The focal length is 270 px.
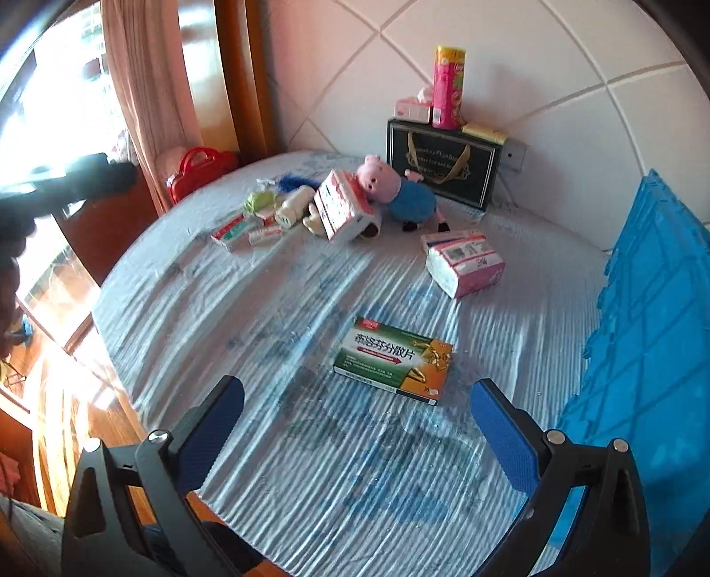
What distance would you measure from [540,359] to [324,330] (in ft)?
1.131

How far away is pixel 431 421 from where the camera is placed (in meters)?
0.309

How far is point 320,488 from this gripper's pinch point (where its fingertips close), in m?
0.229

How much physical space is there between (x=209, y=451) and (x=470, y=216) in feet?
2.158

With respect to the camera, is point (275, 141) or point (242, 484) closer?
point (242, 484)

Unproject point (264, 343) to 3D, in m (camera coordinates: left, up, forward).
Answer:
(0.134, -0.065, 0.393)

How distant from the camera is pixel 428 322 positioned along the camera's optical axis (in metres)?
0.405

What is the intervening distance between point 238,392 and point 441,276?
387 millimetres

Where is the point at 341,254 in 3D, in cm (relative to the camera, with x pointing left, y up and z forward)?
(2.4, 8.8, 51.1)

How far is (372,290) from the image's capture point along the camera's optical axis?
1.475 ft

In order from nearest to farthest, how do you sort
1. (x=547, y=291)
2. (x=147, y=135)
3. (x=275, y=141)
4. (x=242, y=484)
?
(x=242, y=484)
(x=547, y=291)
(x=275, y=141)
(x=147, y=135)

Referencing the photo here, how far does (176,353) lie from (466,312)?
1.558 feet

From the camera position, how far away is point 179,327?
416 mm

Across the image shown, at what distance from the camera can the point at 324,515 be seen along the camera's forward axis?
24.1cm

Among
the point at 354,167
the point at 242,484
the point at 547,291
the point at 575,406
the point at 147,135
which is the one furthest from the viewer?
the point at 147,135

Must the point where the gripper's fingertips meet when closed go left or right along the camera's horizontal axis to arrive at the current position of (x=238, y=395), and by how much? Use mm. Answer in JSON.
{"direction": "left", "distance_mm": 49}

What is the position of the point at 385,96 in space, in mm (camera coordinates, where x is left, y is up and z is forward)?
(-91, 589, 625)

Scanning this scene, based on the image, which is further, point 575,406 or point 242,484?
point 242,484

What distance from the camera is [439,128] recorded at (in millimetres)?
516

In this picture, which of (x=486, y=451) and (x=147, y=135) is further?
(x=147, y=135)

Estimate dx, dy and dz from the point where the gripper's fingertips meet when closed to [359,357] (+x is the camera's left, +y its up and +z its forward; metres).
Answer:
(-0.006, -0.037, 0.224)

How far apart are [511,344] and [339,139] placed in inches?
32.49

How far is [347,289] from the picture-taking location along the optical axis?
17.77 inches

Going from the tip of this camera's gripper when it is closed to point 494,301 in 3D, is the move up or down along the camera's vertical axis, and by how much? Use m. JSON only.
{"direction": "up", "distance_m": 0.036}

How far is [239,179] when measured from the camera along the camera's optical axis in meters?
0.776

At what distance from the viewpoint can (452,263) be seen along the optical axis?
40.4cm

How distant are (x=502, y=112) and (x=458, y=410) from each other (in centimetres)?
67.0
